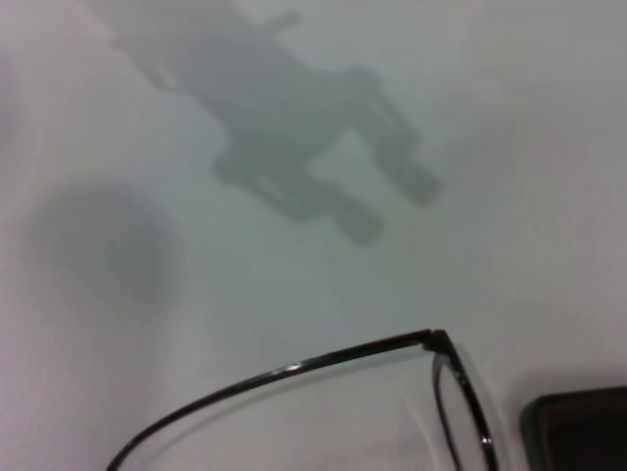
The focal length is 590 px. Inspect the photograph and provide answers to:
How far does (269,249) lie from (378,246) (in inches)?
1.96

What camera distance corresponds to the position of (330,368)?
247 mm

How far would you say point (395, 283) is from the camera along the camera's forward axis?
0.864 ft

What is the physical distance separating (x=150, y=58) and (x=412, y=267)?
17.7cm

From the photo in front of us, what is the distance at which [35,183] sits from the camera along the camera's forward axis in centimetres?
28.5

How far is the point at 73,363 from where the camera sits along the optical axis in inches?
9.84

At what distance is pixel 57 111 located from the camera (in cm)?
30.2

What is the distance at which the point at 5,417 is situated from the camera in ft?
0.791

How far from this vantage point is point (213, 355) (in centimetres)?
25.1

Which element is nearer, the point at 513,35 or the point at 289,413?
the point at 289,413

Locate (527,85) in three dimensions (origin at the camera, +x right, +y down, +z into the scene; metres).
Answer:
(0.107, -0.078, 0.309)

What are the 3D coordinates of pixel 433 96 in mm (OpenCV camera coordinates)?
(58, -72, 306)

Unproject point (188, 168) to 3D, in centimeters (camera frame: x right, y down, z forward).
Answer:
(-6.4, -3.3, 28.8)

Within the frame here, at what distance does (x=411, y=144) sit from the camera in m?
0.294

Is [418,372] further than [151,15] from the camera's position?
No

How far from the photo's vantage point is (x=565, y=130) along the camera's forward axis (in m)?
0.298

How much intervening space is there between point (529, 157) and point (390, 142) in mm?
68

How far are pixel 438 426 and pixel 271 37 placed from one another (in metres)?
0.214

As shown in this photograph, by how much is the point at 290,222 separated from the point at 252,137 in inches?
1.99

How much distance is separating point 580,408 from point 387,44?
20.2 cm
